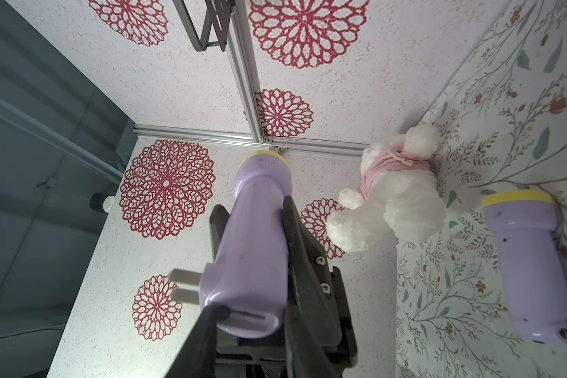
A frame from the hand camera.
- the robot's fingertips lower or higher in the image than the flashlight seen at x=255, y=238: lower
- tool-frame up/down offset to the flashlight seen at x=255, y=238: up: 2 centimeters
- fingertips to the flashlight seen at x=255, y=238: 3 centimeters
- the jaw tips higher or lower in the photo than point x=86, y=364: higher
